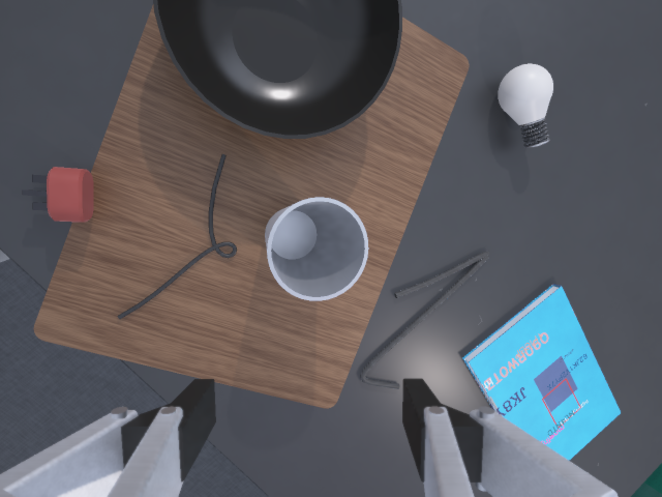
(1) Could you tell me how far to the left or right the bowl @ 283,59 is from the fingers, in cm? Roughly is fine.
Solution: left: 4 cm
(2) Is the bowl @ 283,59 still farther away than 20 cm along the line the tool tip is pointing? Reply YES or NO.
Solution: YES
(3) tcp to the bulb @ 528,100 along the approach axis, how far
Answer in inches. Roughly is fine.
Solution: roughly 11 in
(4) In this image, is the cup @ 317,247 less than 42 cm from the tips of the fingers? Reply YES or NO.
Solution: YES
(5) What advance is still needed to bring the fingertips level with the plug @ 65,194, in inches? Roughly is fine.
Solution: roughly 7 in
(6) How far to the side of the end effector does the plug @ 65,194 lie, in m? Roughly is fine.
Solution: left: 0.20 m
